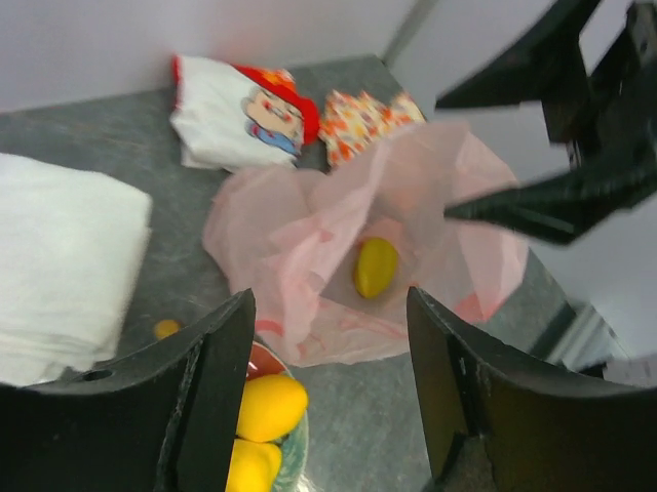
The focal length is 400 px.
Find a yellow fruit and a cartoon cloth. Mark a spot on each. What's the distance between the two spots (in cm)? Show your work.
Yellow fruit: pixel (274, 400), depth: about 42.9 cm
Cartoon cloth: pixel (240, 117), depth: about 61.9 cm
Gap in the image plane: about 37.3 cm
Depth gap = 61.9 - 42.9 = 19.0 cm
Straight-line distance = sqrt(gap in the image plane^2 + depth gap^2) = sqrt(37.3^2 + 19.0^2) = 41.9 cm
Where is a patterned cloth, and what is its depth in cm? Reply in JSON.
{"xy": [354, 122], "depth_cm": 76.3}
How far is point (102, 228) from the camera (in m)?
0.454
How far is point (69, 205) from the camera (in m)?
0.448
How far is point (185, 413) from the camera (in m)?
0.080
